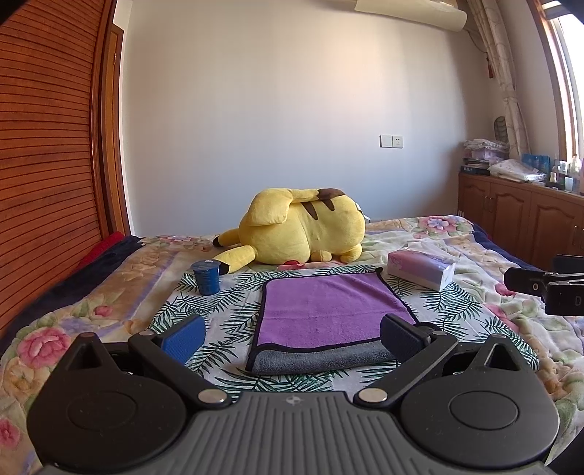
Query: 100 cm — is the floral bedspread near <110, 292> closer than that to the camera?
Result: Yes
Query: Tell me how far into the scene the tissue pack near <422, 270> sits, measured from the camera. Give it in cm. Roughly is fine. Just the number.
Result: 58
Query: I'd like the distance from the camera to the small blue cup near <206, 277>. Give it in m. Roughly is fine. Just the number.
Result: 0.58
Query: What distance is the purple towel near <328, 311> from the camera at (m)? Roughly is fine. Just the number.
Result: 0.51
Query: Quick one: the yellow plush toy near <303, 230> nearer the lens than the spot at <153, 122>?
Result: Yes
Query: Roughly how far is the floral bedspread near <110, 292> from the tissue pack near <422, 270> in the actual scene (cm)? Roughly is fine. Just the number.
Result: 76
